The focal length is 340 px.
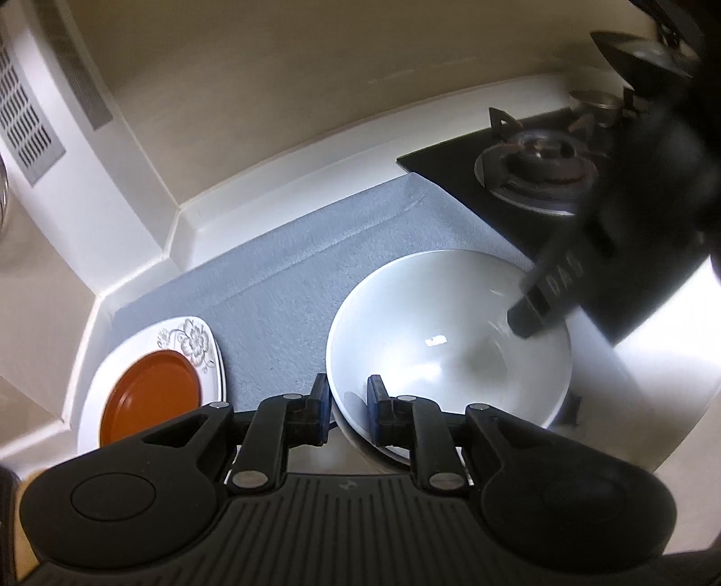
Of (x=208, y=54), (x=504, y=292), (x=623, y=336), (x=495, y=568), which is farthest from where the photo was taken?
(x=208, y=54)

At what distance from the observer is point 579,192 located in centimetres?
30.6

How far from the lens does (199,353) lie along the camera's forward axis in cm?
29.7

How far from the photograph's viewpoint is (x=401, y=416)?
9.8 cm

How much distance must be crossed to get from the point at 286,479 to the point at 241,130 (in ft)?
1.77

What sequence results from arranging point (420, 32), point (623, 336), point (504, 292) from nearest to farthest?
1. point (504, 292)
2. point (623, 336)
3. point (420, 32)

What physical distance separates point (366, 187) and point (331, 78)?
0.678ft

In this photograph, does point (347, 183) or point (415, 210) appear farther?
point (347, 183)

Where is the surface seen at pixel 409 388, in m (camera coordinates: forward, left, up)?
(0.171, -0.031, -0.046)

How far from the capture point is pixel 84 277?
0.39 meters

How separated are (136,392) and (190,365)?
0.284ft

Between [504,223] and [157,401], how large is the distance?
1.317 ft

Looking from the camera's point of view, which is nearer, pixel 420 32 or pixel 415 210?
pixel 415 210

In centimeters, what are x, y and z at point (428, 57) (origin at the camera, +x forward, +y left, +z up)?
(46.3, -13.6, 42.9)

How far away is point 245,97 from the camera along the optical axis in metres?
0.43

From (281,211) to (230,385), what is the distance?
289 mm

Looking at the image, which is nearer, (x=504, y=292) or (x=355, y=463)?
(x=504, y=292)

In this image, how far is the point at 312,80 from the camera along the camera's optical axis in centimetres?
44.7

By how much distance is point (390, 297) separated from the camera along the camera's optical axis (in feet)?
0.54

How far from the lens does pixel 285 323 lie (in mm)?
324

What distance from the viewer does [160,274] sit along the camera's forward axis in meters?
0.42

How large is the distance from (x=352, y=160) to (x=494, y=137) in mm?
239

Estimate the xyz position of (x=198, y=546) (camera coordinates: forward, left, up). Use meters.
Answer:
(0.040, 0.025, -0.040)
